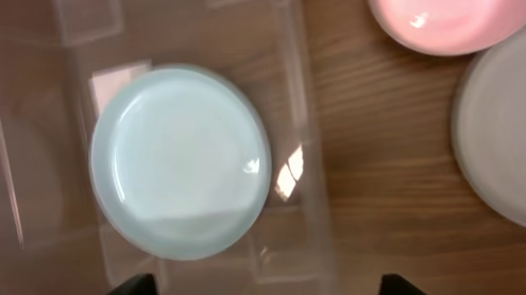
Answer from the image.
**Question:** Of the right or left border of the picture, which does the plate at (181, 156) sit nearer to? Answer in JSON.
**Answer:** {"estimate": "left"}

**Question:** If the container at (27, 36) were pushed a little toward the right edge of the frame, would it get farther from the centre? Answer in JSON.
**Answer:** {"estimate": "no"}

